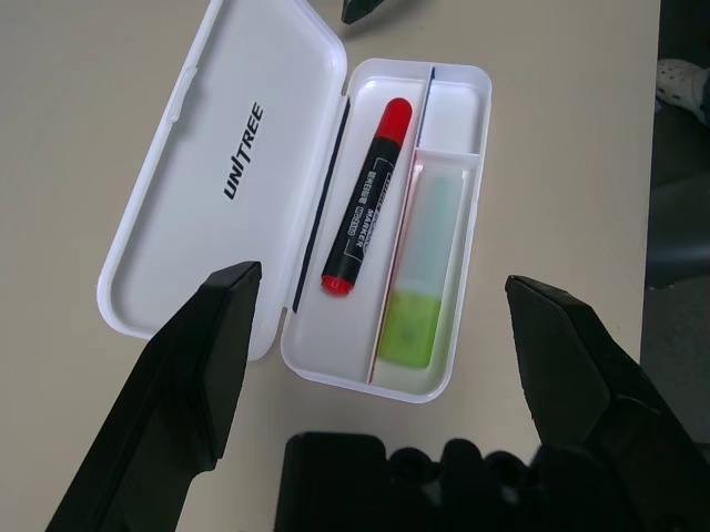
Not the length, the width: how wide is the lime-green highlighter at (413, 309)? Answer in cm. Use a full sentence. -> The width across the lime-green highlighter at (413, 309) works out to 2.7 cm.
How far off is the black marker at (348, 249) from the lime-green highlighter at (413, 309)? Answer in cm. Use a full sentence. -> The real-world distance between the lime-green highlighter at (413, 309) and the black marker at (348, 249) is approximately 4.6 cm.
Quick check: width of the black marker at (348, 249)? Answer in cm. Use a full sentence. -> Width-wise, the black marker at (348, 249) comes in at 1.7 cm.
